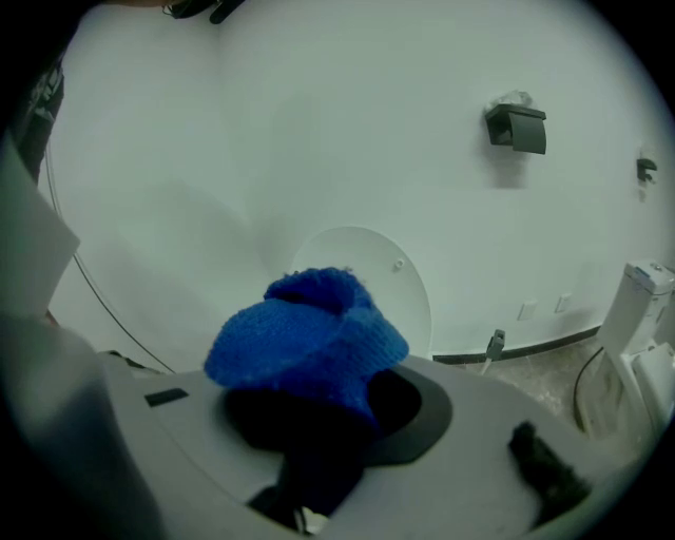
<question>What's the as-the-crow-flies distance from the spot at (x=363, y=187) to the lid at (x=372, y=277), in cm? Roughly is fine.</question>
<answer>35 centimeters</answer>
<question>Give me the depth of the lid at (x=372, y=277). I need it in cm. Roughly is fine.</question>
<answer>34 centimeters</answer>
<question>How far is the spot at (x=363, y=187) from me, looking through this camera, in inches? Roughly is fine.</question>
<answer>20 inches</answer>
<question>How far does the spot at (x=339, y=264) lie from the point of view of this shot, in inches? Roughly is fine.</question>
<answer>14 inches</answer>
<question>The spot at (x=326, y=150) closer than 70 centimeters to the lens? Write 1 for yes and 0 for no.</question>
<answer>1</answer>
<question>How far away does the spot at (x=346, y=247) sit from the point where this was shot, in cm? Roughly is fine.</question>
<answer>33 centimeters</answer>
